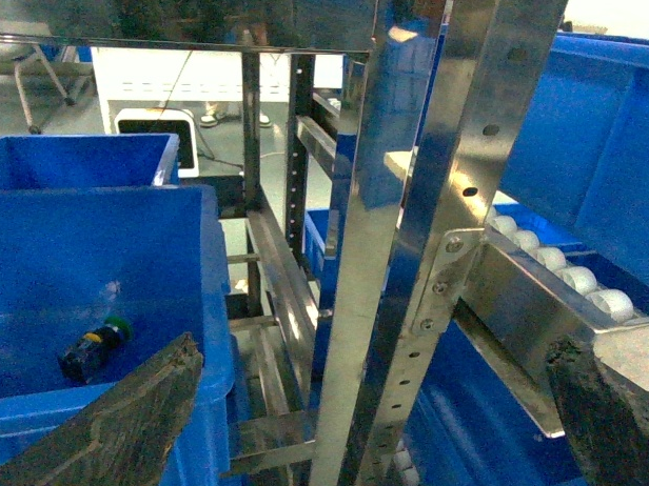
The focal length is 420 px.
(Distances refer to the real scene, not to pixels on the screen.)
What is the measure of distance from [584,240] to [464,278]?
0.125 meters

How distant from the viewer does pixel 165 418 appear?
8.3 cm

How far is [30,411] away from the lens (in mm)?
236

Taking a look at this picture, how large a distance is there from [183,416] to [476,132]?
26.9 cm

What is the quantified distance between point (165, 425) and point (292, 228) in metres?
1.049

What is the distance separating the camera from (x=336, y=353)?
1.146ft

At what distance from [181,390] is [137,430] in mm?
15

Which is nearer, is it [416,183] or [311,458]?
[416,183]

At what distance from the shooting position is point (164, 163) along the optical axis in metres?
0.740

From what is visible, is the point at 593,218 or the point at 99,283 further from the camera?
the point at 99,283

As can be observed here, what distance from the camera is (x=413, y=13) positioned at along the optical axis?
8.08 inches

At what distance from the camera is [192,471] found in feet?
1.010

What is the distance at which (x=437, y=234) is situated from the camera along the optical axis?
34.3cm

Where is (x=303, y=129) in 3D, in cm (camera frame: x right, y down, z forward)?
(-4.3, -23.6, 88.2)

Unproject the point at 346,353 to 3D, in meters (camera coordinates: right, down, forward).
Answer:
(0.018, 0.094, 0.352)

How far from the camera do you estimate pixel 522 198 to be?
48.0cm

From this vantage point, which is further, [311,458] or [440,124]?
[311,458]
